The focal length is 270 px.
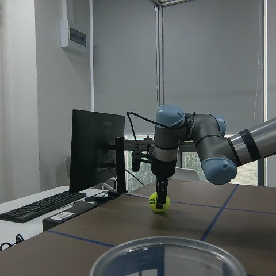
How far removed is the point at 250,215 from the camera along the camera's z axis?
0.818 m

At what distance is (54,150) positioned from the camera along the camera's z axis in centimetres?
243.5

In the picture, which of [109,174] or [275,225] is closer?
[275,225]

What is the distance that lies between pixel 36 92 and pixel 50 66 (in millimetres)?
297

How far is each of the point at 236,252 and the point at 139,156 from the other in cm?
34.4

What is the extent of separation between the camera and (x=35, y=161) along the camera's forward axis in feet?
7.553

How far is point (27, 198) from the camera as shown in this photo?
1.444 meters

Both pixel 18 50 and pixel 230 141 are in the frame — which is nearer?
pixel 230 141

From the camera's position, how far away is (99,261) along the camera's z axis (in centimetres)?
55.5

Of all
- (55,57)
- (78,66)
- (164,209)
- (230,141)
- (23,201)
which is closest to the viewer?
(230,141)

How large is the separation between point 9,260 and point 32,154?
6.078 feet

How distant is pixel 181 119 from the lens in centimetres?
67.5

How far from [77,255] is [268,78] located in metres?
2.189

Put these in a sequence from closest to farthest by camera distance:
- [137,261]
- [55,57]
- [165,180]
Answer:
[137,261] → [165,180] → [55,57]

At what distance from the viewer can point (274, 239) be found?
64.3cm

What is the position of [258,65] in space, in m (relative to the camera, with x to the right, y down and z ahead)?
(1.043, -0.631, 2.280)

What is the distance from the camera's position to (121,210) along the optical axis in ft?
2.944

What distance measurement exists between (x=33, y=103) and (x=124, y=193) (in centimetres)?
153.5

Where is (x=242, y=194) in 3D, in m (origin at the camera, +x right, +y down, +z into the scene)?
(0.419, 0.226, 1.052)

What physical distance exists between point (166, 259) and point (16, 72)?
2.256 m

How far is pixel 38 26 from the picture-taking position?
90.51 inches

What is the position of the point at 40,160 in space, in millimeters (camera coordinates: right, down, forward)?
(-827, 188, 2296)

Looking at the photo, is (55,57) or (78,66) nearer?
(55,57)
